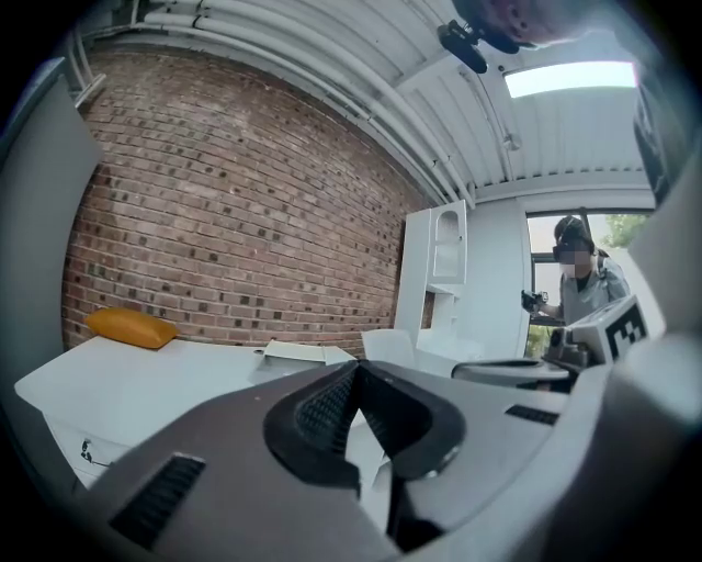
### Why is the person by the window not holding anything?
The person by the window is actually holding a dark device in one hand.

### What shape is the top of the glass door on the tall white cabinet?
Arched, rounded at the top

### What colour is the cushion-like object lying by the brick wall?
It is a mustard orange-yellow.

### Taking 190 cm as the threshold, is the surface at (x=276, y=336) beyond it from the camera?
No

